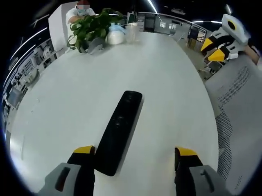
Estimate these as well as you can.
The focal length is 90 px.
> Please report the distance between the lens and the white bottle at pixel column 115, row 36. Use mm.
Close to 378 mm.
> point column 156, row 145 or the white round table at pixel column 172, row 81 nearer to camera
The closer one is point column 156, row 145.
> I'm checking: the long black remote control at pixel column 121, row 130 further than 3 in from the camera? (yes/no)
Yes.
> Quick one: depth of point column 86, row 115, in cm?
Estimated at 15.3 cm.
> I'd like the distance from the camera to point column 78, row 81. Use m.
The camera is 0.220 m from point column 78, row 81.
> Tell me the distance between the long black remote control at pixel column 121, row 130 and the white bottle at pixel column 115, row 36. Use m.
roughly 0.519 m
